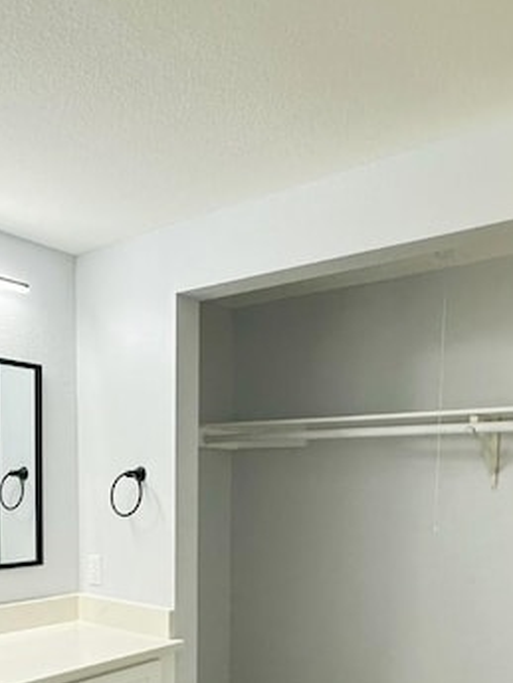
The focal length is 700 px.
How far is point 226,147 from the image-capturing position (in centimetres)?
213

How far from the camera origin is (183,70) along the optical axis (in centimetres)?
178

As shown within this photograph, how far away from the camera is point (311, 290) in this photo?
11.1 feet

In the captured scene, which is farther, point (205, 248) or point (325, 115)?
point (205, 248)

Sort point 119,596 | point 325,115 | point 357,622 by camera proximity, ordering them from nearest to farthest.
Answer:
point 325,115, point 119,596, point 357,622

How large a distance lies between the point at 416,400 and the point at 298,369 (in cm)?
62

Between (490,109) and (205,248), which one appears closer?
(490,109)

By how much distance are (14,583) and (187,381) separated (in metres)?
1.01

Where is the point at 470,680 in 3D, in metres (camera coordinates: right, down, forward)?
(0.88, 1.37, 2.63)

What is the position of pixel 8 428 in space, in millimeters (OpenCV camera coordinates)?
(-928, 335, 2554)

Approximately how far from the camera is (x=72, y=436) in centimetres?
280

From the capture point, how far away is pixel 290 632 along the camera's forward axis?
10.4 ft

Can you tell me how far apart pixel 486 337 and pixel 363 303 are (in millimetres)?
582

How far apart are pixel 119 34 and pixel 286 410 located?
80.3 inches

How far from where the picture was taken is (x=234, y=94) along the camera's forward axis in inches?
73.9

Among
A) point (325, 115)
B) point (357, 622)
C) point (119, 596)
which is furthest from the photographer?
point (357, 622)

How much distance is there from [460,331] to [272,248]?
99 centimetres

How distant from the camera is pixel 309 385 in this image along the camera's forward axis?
11.0 feet

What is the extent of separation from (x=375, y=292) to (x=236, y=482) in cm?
112

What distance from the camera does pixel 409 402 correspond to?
3.06 meters

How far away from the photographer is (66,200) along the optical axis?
8.00ft

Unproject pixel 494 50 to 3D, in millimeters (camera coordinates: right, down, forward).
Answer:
(489, -565, 1746)
